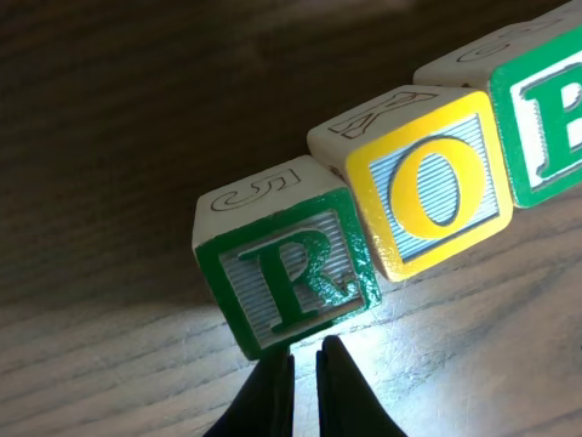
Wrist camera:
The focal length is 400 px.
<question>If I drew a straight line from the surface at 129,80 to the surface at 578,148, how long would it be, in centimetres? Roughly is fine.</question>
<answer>9 centimeters</answer>
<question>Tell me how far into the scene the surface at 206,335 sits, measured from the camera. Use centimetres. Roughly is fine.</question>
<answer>11 centimeters</answer>
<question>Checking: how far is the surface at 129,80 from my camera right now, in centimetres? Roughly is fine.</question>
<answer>9 centimeters</answer>
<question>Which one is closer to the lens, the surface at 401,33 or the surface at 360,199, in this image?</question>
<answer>The surface at 360,199</answer>
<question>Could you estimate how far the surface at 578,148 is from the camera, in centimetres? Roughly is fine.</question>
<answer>8 centimeters</answer>
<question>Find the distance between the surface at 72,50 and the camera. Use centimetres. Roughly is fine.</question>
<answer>8 centimeters</answer>
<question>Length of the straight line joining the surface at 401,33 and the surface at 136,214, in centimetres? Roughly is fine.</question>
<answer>8 centimeters</answer>
